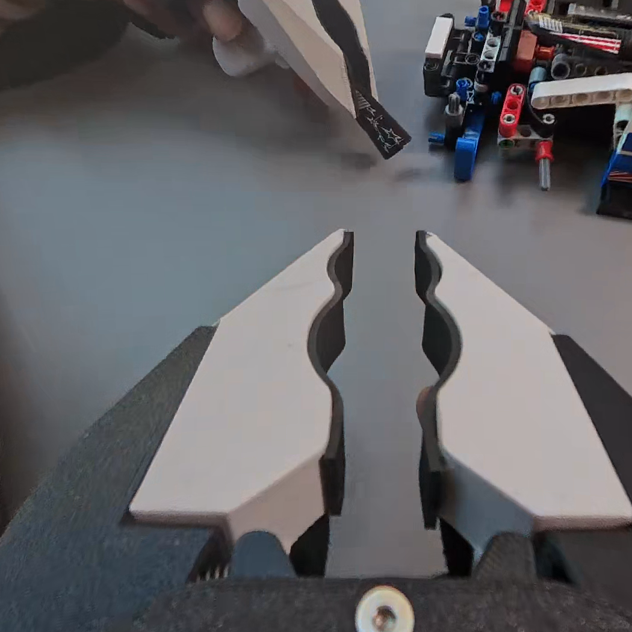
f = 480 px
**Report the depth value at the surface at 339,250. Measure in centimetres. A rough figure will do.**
12

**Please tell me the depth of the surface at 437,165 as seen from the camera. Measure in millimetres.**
218

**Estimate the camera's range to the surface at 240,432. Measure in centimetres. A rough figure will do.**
8

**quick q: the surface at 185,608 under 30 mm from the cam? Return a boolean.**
False

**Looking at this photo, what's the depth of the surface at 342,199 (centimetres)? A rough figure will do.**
22

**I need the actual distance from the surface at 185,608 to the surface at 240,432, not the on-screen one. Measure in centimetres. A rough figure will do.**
3

